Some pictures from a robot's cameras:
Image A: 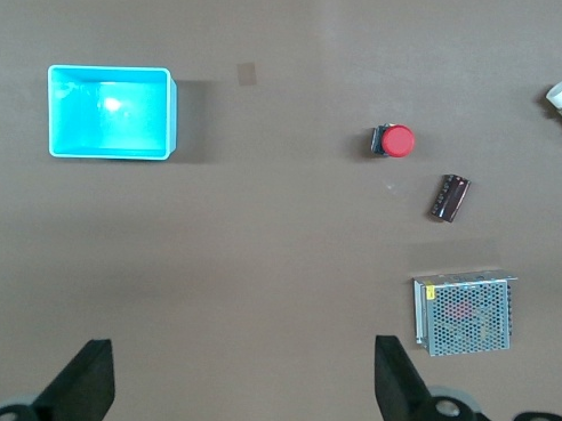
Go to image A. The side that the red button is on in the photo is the right.
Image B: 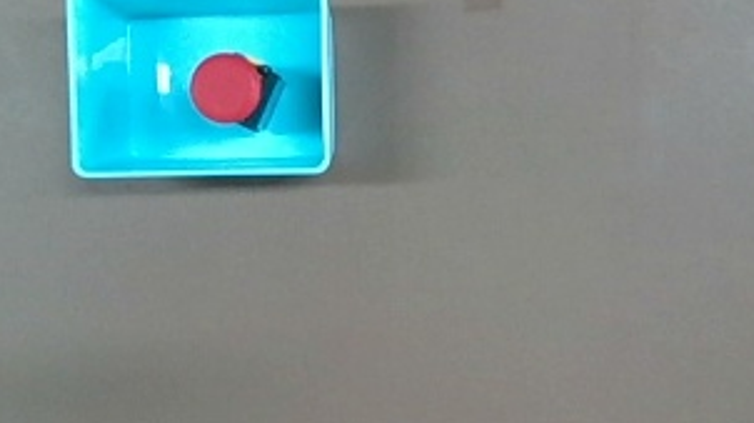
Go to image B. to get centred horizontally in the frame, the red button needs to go right.
